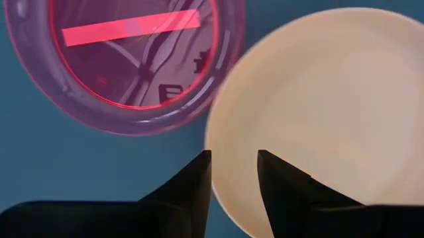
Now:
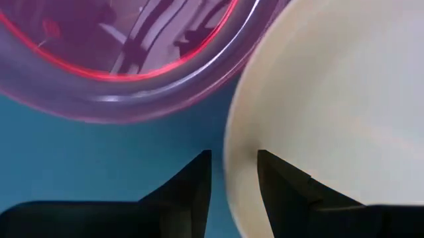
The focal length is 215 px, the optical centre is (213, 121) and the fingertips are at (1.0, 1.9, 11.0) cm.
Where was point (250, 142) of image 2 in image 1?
[221, 145]
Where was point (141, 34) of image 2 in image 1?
[149, 59]
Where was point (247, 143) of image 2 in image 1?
[220, 146]
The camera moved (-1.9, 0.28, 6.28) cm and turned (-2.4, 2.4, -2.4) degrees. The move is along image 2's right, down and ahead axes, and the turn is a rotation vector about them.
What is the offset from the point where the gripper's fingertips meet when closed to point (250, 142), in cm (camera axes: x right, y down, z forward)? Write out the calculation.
Match in image 1: (221, 145)
Lens distortion: small
Corrected for the turn = (221, 145) rotated by (2.4, -2.4, 2.4) degrees = (211, 136)
Parallax in x = 211 - 250 = -39 px
Pixels from centre = 211 - 213 = -2 px
Depth = (focal length · move right - pixels from centre · move ahead) / parallax = (215 · (-1.9) - (-2) · 6.28) / (-39) = (-408.5 - (-12.56)) / (-39) = -395.94 / (-39) = 10.2 cm
Right of the camera = (x - centre x) · depth / focal length = (250 - 213) · 10.2 / 215 = 1.8 cm
Down from the camera = (y - centre y) · depth / focal length = (142 - 121) · 10.2 / 215 = 1.0 cm
Offset = (right, down, depth) - fingertips = (1.8, 1.0, 10.2) - (1.0, 1.9, 11.0) = (0.8, -0.9, -0.8) cm
Would closing now pinch that exact spot? maybe
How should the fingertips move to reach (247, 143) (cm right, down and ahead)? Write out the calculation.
Match in image 1: (220, 146)
Lens distortion: small
Corrected for the turn = (220, 146) rotated by (2.4, -2.4, 2.4) degrees = (210, 137)
Parallax in x = 210 - 247 = -37 px
Pixels from centre = 210 - 213 = -3 px
Depth = (focal length · move right - pixels from centre · move ahead) / parallax = (215 · (-1.9) - (-3) · 6.28) / (-37) = (-408.5 - (-18.84)) / (-37) = -389.66 / (-37) = 10.5 cm
Right of the camera = (x - centre x) · depth / focal length = (247 - 213) · 10.5 / 215 = 1.7 cm
Down from the camera = (y - centre y) · depth / focal length = (143 - 121) · 10.5 / 215 = 1.1 cm
Offset = (right, down, depth) - fingertips = (1.7, 1.1, 10.5) - (1.0, 1.9, 11.0) = (0.7, -0.8, -0.5) cm
Would closing now pinch that exact spot? yes
